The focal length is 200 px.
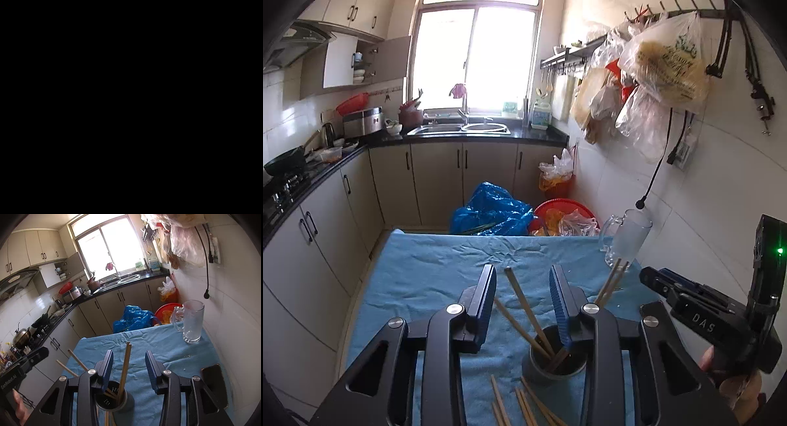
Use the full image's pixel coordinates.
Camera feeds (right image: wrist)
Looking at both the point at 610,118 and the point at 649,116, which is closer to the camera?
the point at 649,116

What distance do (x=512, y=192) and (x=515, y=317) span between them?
1.193 meters

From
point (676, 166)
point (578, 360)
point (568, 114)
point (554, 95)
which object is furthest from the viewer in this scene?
point (554, 95)

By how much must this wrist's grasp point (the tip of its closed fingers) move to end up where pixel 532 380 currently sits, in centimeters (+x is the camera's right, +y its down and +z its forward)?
(1.5, 22.1, 11.3)

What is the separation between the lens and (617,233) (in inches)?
18.64

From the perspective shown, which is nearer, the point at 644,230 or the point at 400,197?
the point at 644,230

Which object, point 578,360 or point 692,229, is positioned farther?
point 692,229

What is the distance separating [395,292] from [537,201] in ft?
4.326

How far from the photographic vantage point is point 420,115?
1.372m

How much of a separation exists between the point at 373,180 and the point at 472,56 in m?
1.363

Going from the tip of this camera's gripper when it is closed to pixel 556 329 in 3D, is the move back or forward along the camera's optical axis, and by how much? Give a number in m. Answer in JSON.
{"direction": "forward", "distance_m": 0.119}

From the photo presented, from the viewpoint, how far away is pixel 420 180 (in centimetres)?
129.5

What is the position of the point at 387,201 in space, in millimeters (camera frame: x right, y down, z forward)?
(-1083, -132, 1337)

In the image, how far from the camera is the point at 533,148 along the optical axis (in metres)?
1.318

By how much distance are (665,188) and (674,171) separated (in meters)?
0.069

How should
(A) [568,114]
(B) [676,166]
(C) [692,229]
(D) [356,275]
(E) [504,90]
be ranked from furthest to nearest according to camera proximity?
(E) [504,90]
(A) [568,114]
(D) [356,275]
(B) [676,166]
(C) [692,229]

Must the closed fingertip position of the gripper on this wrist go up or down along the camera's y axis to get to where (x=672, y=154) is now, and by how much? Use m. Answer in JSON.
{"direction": "up", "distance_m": 0.234}

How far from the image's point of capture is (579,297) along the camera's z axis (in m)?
0.091

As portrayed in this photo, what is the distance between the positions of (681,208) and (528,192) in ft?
3.704

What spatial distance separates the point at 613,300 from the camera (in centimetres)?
41.0

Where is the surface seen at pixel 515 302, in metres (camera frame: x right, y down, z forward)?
(-0.016, 0.171, 0.387)

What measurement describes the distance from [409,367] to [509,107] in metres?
1.906

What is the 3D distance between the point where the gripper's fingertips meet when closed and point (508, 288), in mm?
309

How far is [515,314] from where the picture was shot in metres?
0.366

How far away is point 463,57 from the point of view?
52.18 inches

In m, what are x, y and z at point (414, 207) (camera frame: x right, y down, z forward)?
(-0.851, -0.089, 1.412)

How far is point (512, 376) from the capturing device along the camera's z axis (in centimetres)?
25.7
